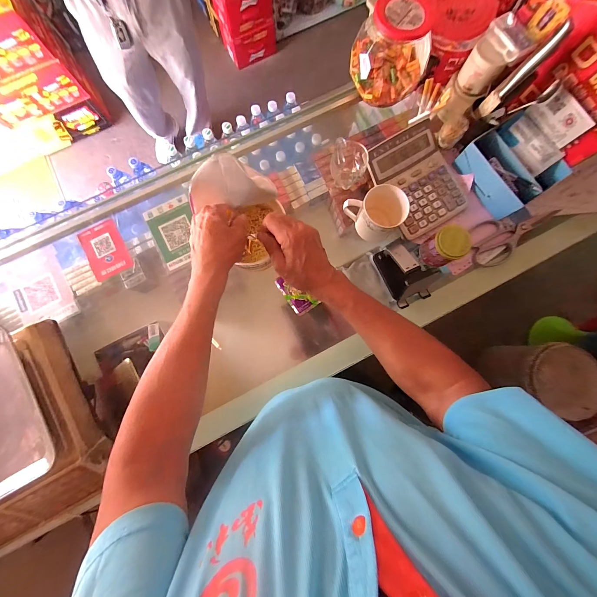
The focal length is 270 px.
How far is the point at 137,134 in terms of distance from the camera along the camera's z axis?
151.4 centimetres

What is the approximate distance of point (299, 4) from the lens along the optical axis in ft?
5.012

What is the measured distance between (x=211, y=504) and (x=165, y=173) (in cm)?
60.9

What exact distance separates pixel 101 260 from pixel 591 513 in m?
0.745

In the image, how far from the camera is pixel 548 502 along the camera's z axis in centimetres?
19.3

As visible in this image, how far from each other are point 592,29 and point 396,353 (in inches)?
21.91

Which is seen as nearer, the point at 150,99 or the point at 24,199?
the point at 150,99

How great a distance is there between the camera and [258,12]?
4.397ft

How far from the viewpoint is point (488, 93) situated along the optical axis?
0.493 meters

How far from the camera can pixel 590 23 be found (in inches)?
15.48

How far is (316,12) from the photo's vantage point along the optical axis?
5.276 feet

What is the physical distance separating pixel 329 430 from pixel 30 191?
216.3cm

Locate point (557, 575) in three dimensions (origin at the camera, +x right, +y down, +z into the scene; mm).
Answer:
(146, 156, 151)

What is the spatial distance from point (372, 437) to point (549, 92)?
23.89 inches

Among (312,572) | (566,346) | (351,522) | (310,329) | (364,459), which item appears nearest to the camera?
(312,572)

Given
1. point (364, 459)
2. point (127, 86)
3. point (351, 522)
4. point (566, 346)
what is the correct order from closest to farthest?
point (351, 522) → point (364, 459) → point (127, 86) → point (566, 346)

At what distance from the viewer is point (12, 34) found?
107.3cm

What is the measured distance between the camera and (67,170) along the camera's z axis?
1.573 metres

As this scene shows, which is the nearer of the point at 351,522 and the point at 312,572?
the point at 312,572

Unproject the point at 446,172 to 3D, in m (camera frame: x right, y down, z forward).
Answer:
(0.296, -0.253, 0.540)

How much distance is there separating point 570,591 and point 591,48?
65.7 centimetres

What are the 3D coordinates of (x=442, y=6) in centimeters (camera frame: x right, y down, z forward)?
(26.8, -54.2, 50.0)

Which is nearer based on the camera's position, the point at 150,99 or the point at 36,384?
the point at 36,384
